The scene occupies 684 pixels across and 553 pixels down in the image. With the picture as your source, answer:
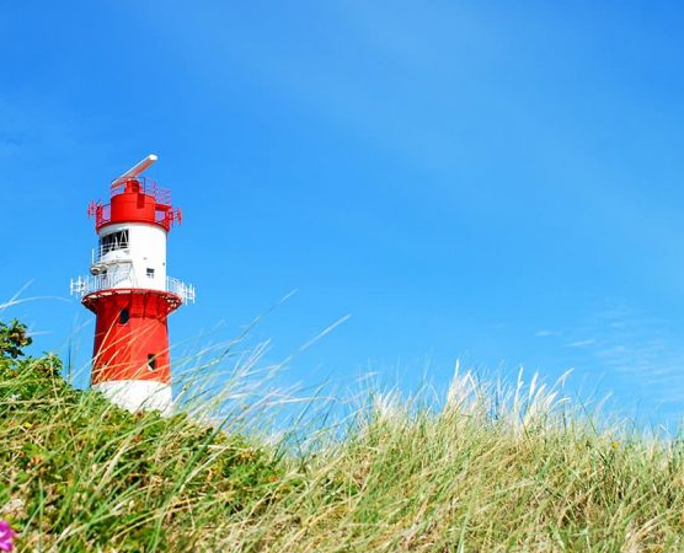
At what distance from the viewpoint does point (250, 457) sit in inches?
180

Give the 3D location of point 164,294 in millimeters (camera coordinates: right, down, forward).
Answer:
(-5341, 538, 26262)

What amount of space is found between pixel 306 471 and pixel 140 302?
21.8 metres

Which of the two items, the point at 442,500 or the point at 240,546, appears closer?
the point at 240,546

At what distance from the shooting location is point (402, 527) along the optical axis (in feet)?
13.3

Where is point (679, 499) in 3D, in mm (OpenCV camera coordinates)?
(2175, 1439, 5768)

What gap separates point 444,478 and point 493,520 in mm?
379

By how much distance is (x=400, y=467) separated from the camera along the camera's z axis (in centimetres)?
505

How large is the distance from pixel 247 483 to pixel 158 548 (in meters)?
1.11

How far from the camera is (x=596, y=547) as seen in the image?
14.2 ft

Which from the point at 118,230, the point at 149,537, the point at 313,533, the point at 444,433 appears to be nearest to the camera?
the point at 149,537

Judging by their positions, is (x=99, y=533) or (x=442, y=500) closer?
(x=99, y=533)

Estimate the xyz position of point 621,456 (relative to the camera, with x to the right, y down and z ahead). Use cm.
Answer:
(192, 124, 612)

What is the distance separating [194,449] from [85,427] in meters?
0.55

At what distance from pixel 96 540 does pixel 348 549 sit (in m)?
1.01

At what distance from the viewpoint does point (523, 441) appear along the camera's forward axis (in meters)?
6.15

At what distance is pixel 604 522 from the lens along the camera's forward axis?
4.97m

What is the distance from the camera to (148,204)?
88.5 feet

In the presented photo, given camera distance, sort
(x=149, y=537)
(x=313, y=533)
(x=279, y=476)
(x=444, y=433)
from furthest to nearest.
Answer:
(x=444, y=433)
(x=279, y=476)
(x=313, y=533)
(x=149, y=537)

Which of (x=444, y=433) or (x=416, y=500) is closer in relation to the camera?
(x=416, y=500)

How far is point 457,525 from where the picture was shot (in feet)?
13.8

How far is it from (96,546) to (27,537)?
245mm

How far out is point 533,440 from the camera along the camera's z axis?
616 cm
